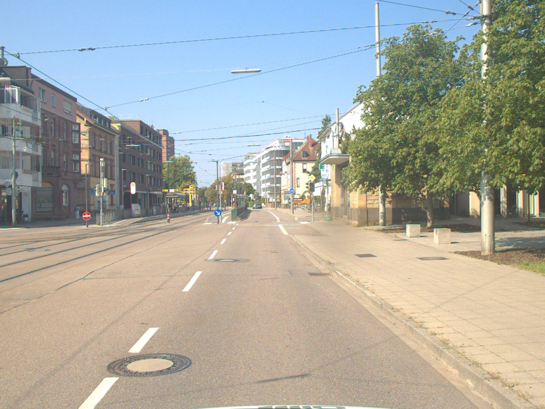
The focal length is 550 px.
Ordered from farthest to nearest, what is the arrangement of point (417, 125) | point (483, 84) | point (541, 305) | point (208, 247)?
point (417, 125)
point (208, 247)
point (483, 84)
point (541, 305)

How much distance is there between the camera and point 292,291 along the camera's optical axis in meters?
10.1

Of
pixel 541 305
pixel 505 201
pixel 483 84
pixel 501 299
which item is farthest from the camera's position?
pixel 505 201

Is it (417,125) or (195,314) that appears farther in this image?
(417,125)

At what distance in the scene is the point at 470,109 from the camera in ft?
46.4

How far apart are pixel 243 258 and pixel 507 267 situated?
7255mm

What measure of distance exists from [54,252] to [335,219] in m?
25.2

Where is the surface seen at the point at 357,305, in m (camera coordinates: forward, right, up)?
(8.76, 1.36, -1.53)

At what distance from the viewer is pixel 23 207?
5392 centimetres

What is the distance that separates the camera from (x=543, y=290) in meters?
8.68

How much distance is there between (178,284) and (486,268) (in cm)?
656

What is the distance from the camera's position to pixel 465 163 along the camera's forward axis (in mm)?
16608

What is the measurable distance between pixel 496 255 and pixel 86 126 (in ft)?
228

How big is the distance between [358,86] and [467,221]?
32.6 ft

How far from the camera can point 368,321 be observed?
737cm

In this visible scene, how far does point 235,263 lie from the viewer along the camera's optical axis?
1471 centimetres

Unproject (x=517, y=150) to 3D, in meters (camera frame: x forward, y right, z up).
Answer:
(13.50, 6.03, 1.26)

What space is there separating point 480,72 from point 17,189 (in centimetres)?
4083

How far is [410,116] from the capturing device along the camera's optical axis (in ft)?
85.8

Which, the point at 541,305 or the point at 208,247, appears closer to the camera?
the point at 541,305

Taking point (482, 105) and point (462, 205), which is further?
point (462, 205)

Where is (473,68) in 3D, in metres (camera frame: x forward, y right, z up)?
(14.79, 5.40, 3.49)

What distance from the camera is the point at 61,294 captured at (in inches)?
402
